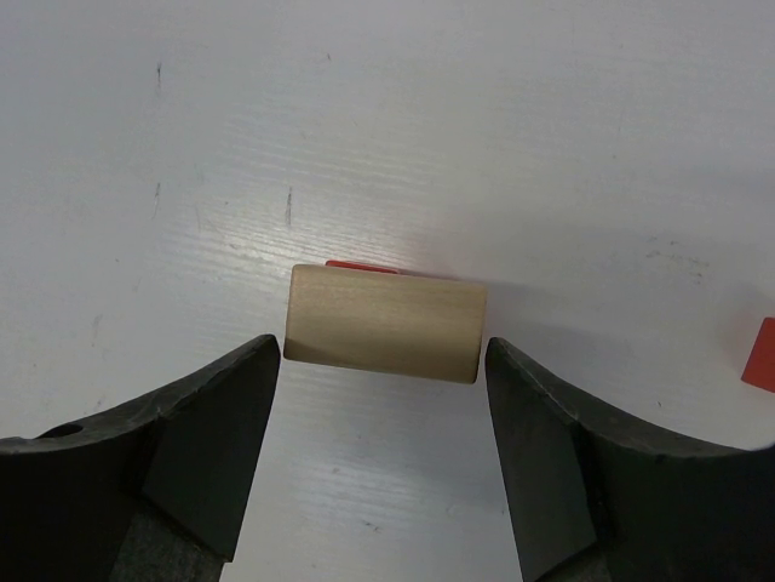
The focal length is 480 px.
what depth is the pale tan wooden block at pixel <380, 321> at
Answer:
~14.0 cm
